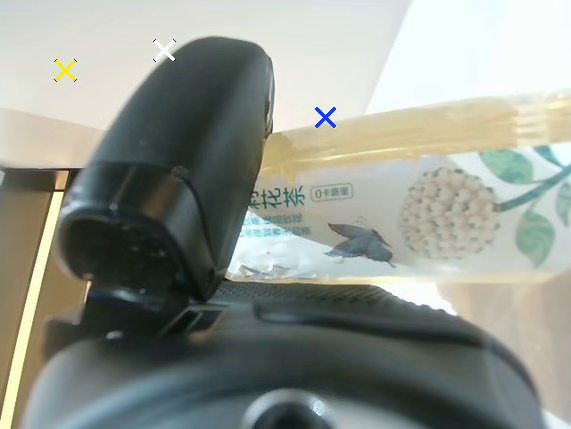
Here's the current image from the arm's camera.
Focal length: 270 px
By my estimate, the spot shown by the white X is twenty-seven centimetres from the camera.
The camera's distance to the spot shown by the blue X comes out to thirty-five centimetres.
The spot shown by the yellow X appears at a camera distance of thirty centimetres.
